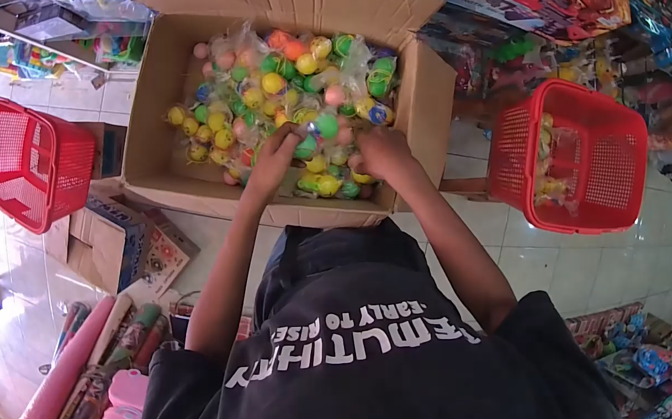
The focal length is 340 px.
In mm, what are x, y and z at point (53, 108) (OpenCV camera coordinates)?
(-1483, -463, 1264)

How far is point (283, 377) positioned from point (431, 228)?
270 millimetres

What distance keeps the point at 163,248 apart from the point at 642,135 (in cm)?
164.7

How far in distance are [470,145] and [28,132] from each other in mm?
1797

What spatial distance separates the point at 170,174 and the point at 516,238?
4.965 ft

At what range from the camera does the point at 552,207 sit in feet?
2.338

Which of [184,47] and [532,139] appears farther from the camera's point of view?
[184,47]

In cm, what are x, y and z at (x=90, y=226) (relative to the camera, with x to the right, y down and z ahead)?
(-89.1, 9.4, 100.8)

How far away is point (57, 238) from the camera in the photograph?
3.301 feet

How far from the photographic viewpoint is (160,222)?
128.7 centimetres

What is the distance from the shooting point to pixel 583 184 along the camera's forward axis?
30.30 inches

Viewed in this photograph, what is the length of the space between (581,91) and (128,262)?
1465mm

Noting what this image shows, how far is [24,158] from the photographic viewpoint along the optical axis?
2.468 feet

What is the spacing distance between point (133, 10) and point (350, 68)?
0.633 m

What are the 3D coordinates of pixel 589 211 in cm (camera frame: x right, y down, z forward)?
(59.6, 2.8, 64.1)

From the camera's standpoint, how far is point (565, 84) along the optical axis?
0.538 meters

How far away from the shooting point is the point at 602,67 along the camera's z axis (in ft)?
2.279

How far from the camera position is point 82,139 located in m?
0.734

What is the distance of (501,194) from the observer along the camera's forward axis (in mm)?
746
